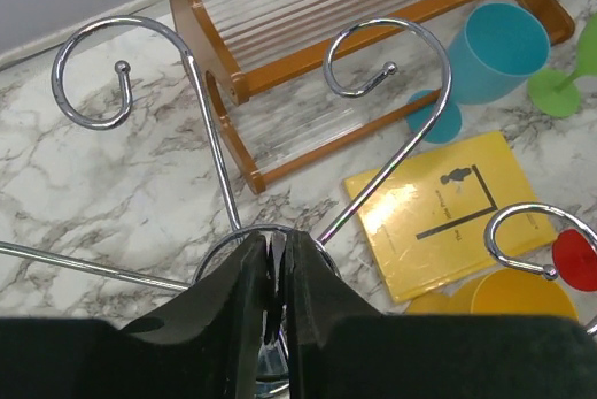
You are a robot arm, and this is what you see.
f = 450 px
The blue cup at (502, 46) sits 41 cm from the gripper's fingertips.
